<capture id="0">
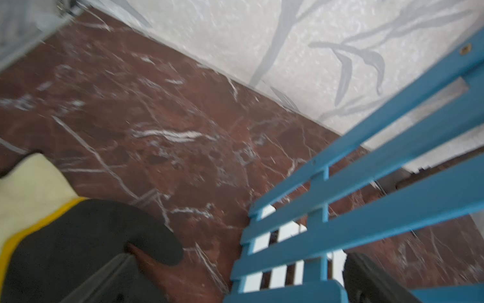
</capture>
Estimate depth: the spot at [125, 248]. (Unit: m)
0.210 m
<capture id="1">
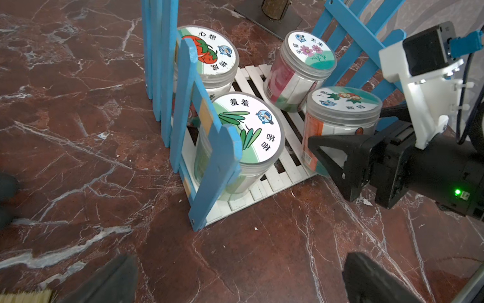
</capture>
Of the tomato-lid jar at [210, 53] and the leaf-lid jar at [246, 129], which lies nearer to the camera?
The leaf-lid jar
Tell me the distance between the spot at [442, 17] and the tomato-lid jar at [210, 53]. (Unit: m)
0.690 m
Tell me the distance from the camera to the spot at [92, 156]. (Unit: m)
0.253 m
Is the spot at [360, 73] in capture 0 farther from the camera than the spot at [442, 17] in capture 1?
Nope
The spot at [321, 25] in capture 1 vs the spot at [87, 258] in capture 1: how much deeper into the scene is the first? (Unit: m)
0.158 m
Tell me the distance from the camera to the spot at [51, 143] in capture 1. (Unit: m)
0.246 m
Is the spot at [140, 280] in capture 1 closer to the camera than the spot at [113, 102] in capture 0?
Yep
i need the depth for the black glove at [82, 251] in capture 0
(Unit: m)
0.198 m
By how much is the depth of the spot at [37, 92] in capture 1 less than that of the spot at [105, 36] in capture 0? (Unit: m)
0.093 m
